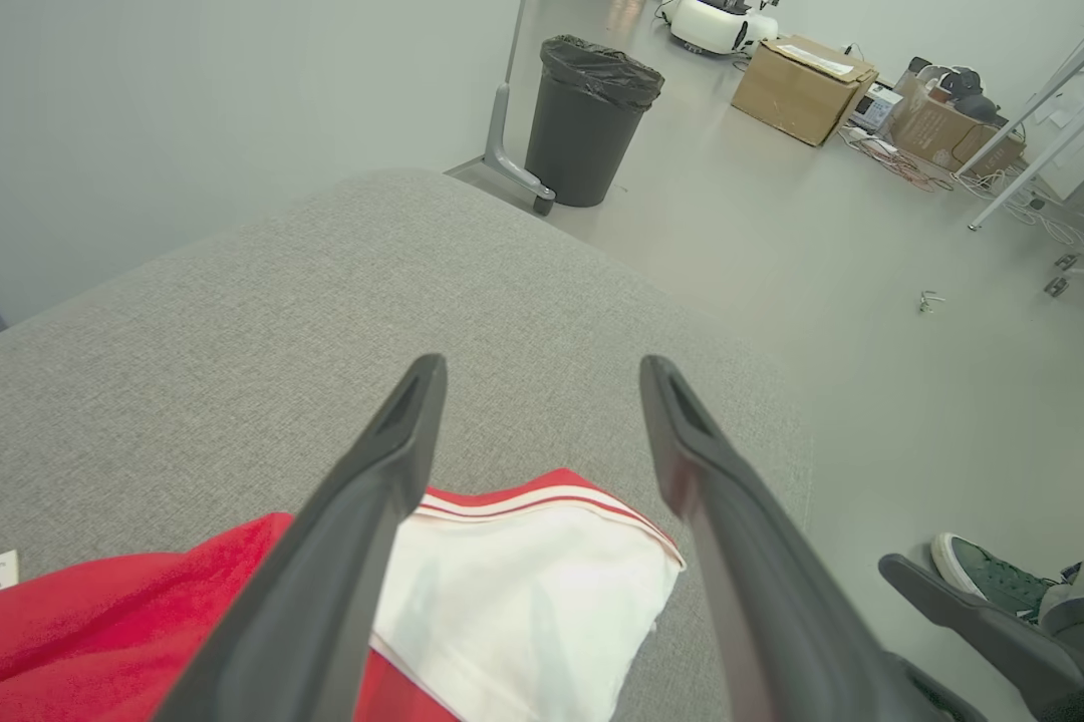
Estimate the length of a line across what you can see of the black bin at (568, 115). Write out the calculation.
True span: about 23.4 cm
Endpoints: (537, 99), (626, 146)
Apparent span = sqrt((626 - 537)^2 + (146 - 99)^2) = 101 px
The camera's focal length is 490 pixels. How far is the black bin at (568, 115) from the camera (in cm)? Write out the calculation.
Distance from the camera = focal length * true span / apparent span = 490 * 23.4 / 101 = 113.5 cm
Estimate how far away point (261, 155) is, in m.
0.675
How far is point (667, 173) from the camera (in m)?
1.577
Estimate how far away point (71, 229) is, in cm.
51.7
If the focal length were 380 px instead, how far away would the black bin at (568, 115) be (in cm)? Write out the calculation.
Distance from the camera = focal length * true span / apparent span = 380 * 23.4 / 101 = 88.0 cm
